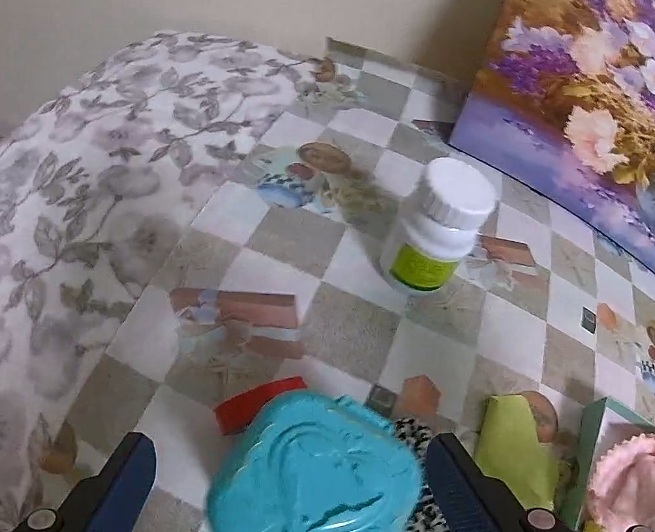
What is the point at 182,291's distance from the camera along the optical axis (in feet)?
0.92

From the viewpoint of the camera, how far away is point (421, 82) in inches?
17.58

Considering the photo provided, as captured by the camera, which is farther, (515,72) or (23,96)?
(23,96)

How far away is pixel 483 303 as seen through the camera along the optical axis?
1.053 ft

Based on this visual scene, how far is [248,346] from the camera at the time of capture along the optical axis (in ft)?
0.87

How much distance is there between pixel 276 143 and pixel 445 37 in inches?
11.10

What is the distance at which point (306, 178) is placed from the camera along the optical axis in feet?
1.20

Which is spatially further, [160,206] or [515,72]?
[515,72]

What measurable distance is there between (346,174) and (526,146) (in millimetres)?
215

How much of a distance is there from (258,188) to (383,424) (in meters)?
0.24

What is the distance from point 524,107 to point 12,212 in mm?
535

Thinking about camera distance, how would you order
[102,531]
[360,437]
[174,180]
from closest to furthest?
[102,531]
[360,437]
[174,180]

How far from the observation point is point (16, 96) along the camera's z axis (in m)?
0.78

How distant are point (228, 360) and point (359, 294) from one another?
11.0cm

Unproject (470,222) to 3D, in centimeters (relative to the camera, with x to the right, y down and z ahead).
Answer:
(8.9, -2.9, 23.8)

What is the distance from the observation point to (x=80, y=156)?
34.9 centimetres

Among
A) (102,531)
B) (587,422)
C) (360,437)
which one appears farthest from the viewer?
(587,422)

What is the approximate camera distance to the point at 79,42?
0.61m

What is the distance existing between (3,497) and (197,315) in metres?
0.20

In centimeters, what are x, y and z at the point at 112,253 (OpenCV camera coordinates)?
(-17.1, -1.5, 28.8)

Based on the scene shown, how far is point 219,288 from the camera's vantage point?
0.29m

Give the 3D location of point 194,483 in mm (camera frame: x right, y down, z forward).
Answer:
(-80, 131, 207)

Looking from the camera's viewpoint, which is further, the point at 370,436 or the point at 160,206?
the point at 160,206
